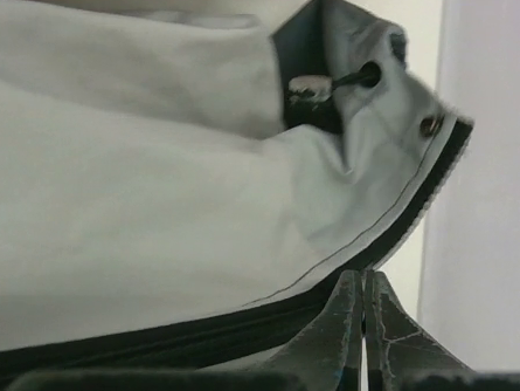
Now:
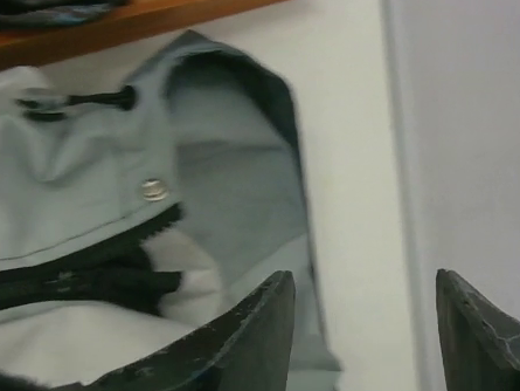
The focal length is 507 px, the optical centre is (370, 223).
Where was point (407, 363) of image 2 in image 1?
hidden
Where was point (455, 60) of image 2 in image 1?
[509, 49]
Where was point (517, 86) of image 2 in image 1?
out of view
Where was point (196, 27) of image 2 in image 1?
out of view
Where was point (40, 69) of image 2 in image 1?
out of view
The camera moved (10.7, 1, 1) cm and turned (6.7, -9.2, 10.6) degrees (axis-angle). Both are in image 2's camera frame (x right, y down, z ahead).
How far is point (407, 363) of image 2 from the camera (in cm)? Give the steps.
Same point in image 1: hidden, so can't triangulate
Depth ≈ 46.5 cm
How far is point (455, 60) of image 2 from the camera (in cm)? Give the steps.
Same point in image 1: (509, 49)
Lens distortion: small
Corrected for the turn = (509, 49) rotated by (-6.7, 9.2, -10.6) degrees = (564, 75)
Disparity in x = 564 - 455 = 109 px
Pixels from centre = 564 - 370 = 194 px
Depth = (focal length · move right - pixels from centre · move ahead) / disparity = (507 · 10.7 - 194 · 1) / 109 = (5424.9 - 194) / 109 = 5230.9 / 109 = 48.0 cm
